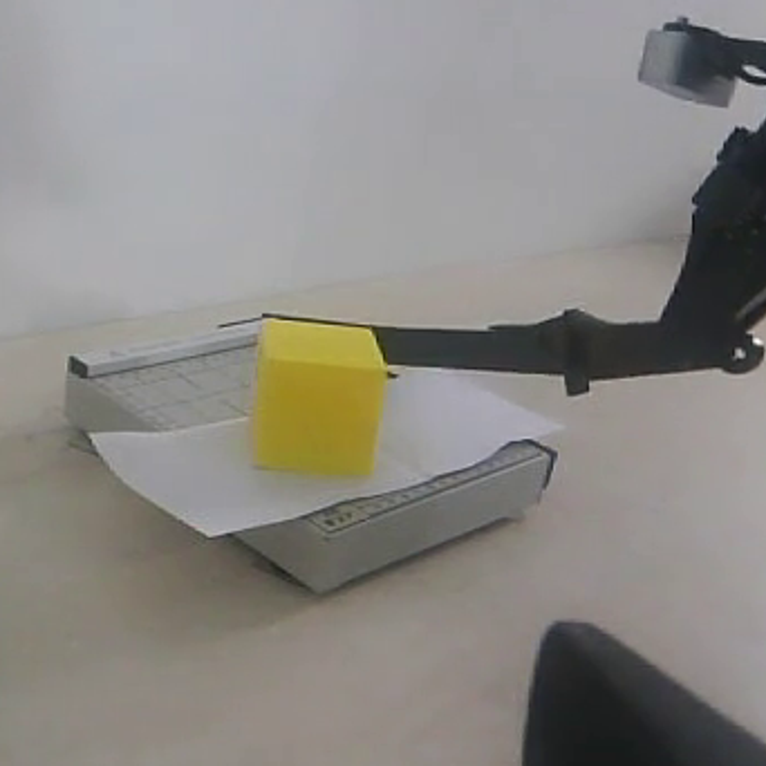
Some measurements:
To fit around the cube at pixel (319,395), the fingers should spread 2.5 inches.
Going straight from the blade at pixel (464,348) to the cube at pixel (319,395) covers 5.0 inches.
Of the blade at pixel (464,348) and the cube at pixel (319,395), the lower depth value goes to the cube.
